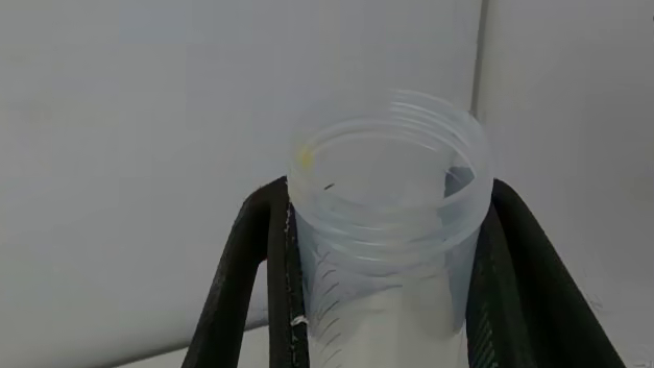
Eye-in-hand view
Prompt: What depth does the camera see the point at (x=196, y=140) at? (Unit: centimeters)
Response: 35.4 centimeters

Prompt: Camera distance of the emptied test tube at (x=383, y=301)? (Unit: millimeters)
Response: 152 millimeters

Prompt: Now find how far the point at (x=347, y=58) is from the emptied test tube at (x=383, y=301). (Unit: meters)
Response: 0.217 meters

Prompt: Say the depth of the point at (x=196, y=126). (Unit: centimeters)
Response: 34.9 centimeters

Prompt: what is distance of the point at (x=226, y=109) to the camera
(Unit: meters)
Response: 0.348 meters

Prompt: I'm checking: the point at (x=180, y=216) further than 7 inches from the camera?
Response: yes

